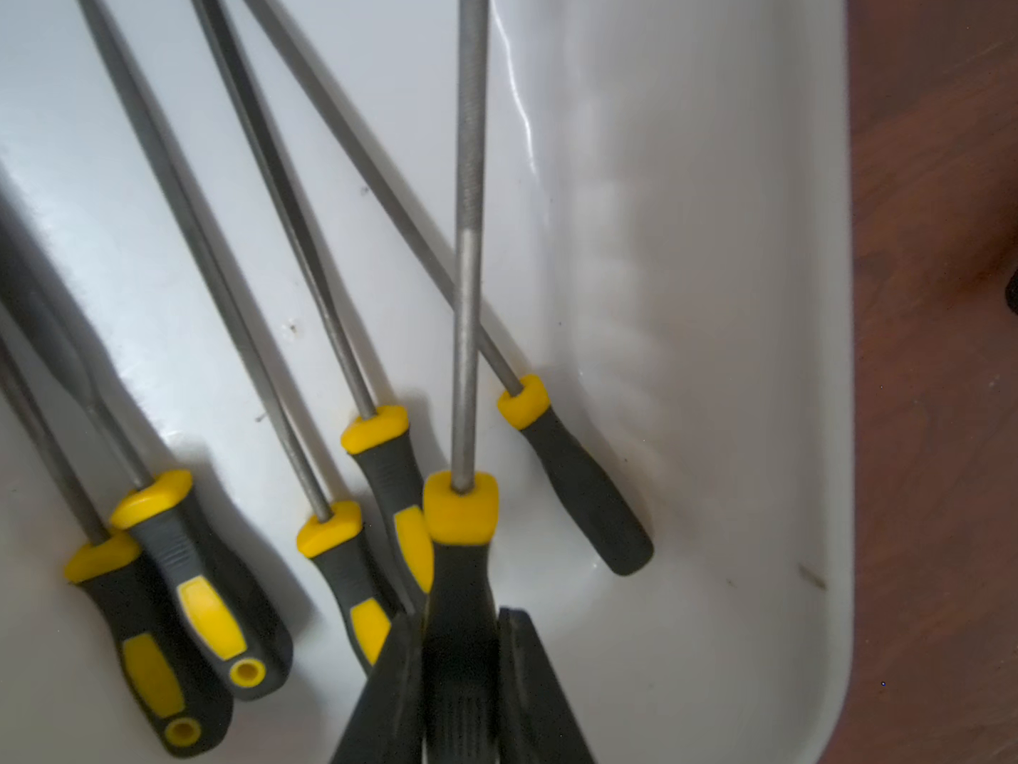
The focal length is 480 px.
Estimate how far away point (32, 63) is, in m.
0.09
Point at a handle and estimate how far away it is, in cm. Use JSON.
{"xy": [583, 487], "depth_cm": 12.5}
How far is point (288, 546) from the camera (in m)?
0.13
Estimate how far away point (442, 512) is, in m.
0.09
